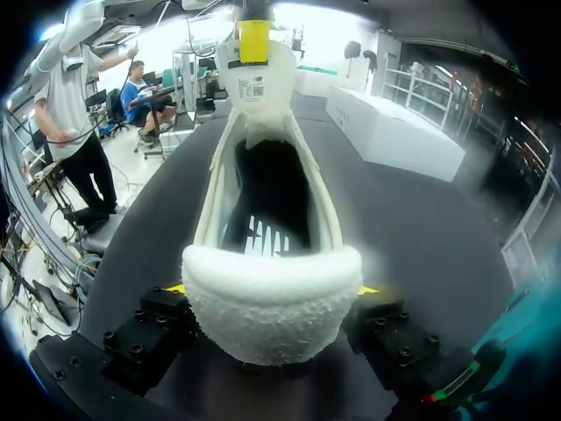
### How far off is pixel (302, 110) from whoever took this picture, in cm? Roughly is fine.
55

### Judging from the image, how far is pixel (134, 168) from pixel (380, 132), in cm? Roughly is fine.
232

### Relative to the camera, is pixel (145, 200) nearer than pixel (201, 83)? (Y/N)
Y

### Which would the camera see as farther away: pixel (380, 132) or pixel (134, 168)?
pixel (134, 168)

